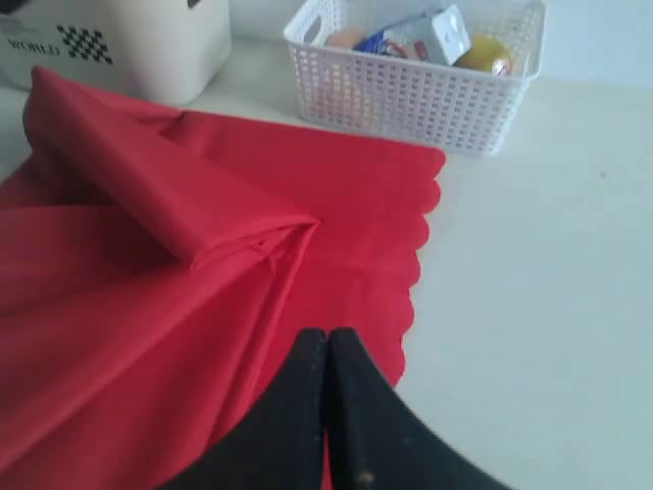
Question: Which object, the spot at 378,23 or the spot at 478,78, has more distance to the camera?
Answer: The spot at 378,23.

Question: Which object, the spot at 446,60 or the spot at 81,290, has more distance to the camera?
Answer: The spot at 446,60.

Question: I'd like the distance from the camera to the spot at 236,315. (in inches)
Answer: 13.8 in.

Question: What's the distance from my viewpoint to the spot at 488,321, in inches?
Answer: 13.7 in.

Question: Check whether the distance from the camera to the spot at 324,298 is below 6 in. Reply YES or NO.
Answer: NO.

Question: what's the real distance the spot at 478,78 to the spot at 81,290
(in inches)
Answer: 13.1 in.

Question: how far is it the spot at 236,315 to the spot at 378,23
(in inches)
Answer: 14.1 in.

